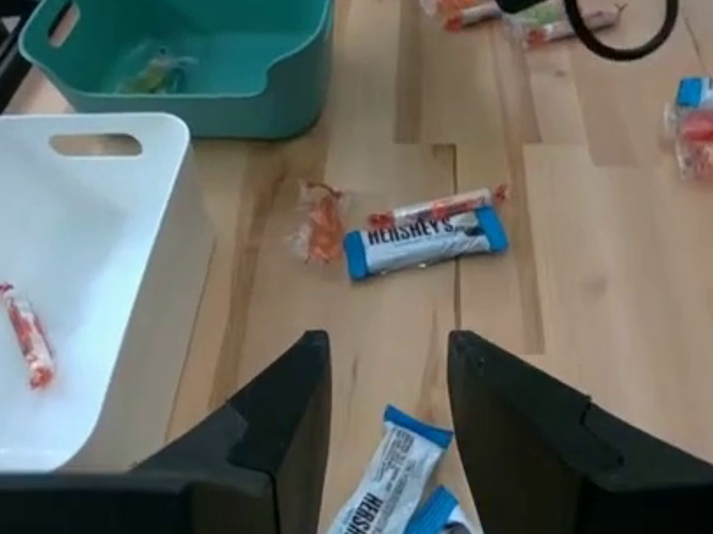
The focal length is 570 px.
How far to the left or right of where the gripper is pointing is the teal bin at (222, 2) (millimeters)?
Roughly 105 millimeters left.

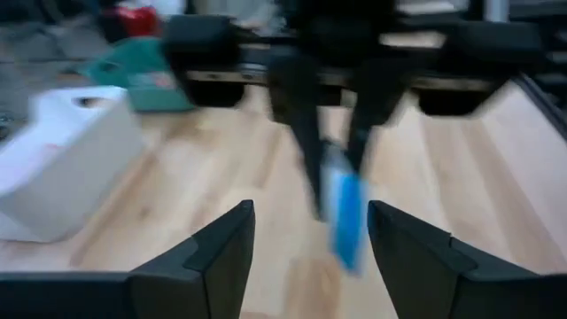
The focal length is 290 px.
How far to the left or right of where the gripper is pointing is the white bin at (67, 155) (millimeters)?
Roughly 235 millimeters left.

